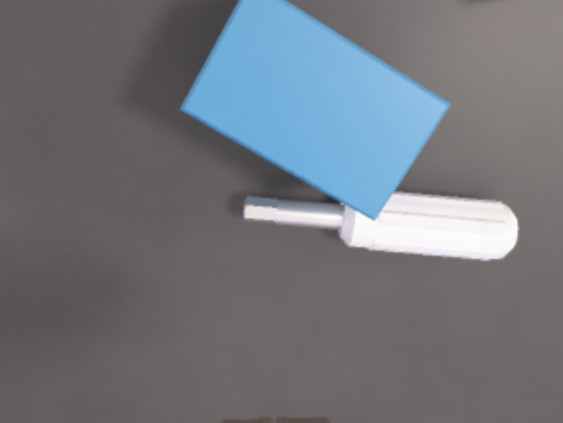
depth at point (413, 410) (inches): 10
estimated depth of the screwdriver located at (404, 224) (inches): 8
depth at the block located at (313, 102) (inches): 6
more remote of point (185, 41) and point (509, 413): point (509, 413)
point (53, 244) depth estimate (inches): 9
